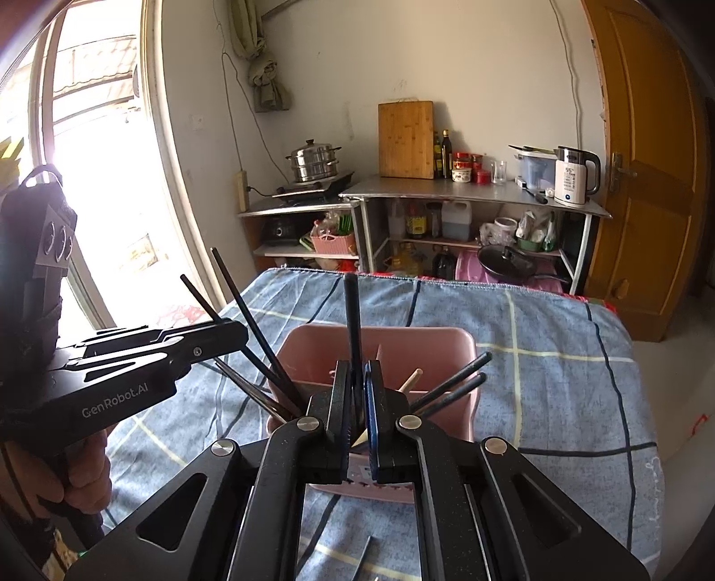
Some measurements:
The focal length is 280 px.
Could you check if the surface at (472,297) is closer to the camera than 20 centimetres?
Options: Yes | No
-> No
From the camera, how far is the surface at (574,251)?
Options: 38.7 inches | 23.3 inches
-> 38.7 inches
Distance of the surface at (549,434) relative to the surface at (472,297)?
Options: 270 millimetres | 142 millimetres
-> 270 millimetres
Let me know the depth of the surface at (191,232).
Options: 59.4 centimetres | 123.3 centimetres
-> 123.3 centimetres
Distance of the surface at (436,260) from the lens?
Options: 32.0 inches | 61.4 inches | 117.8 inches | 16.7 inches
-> 61.4 inches
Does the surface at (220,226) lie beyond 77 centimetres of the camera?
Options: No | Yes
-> Yes
